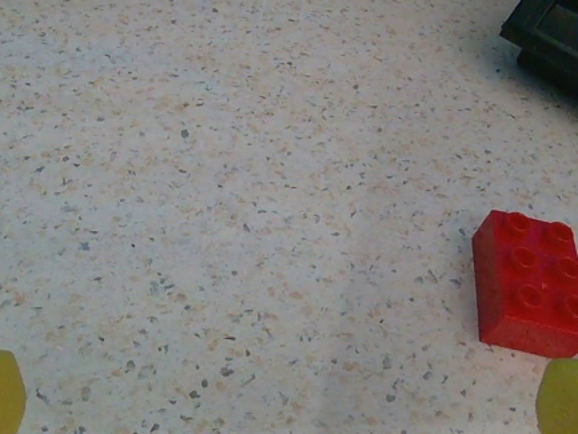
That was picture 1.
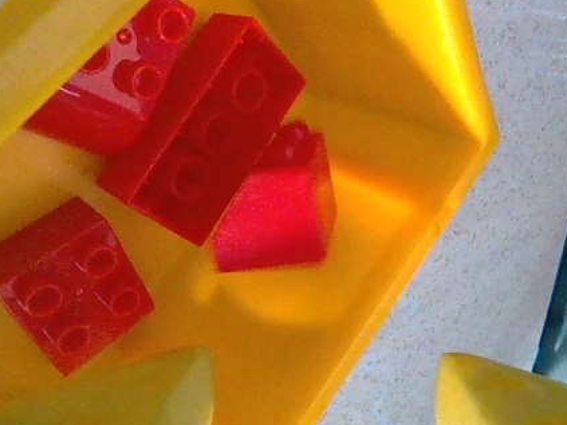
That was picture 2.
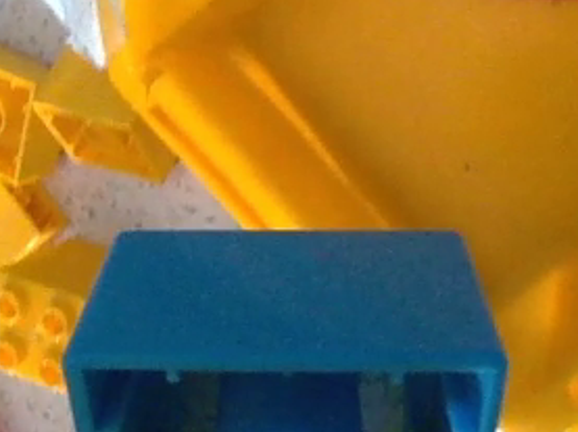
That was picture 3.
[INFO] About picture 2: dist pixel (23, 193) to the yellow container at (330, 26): 10 centimetres
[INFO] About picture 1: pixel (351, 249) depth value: 20 centimetres
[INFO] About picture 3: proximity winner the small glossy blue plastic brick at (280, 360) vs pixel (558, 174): the small glossy blue plastic brick at (280, 360)
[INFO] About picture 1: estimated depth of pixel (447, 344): 19 centimetres
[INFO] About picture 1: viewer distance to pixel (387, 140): 25 centimetres
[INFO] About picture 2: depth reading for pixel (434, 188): 16 centimetres
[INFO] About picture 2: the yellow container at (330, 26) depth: 16 centimetres
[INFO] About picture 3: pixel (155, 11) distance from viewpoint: 17 centimetres
